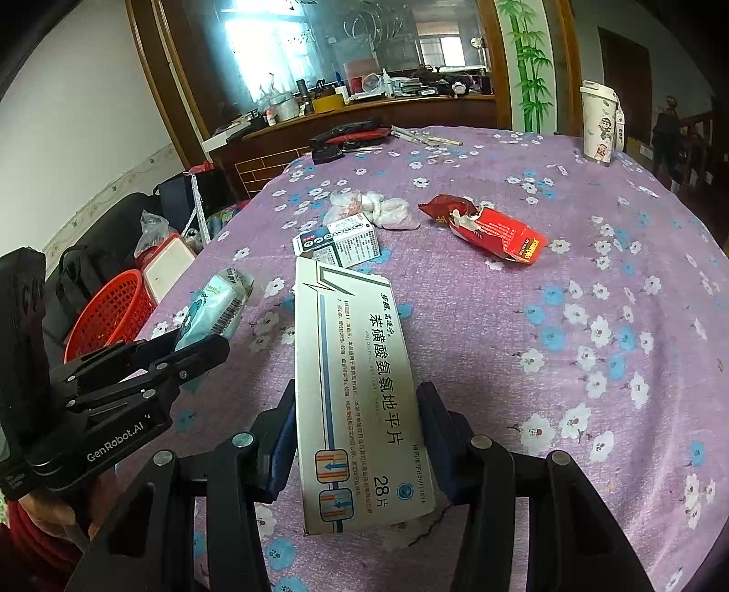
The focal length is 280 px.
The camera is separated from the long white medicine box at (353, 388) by 0.104 meters.
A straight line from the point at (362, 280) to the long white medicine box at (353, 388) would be 0.055 meters long.
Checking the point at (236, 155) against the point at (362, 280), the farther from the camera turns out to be the point at (236, 155).
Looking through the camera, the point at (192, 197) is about 0.974 meters away.
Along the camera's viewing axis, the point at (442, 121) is 0.676 meters out.
